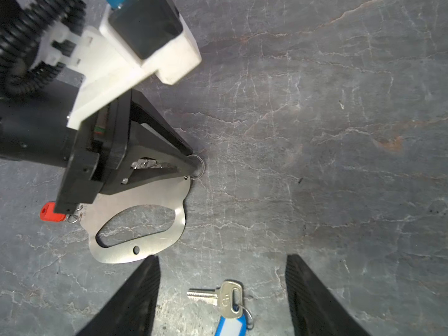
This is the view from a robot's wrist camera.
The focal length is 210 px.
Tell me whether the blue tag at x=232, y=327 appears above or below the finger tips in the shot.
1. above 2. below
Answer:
2
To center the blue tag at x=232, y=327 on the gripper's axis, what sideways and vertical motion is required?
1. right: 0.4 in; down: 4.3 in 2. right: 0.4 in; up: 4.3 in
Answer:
1
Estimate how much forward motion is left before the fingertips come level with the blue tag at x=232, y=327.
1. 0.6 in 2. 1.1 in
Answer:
2
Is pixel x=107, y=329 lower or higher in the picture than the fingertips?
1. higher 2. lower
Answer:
2
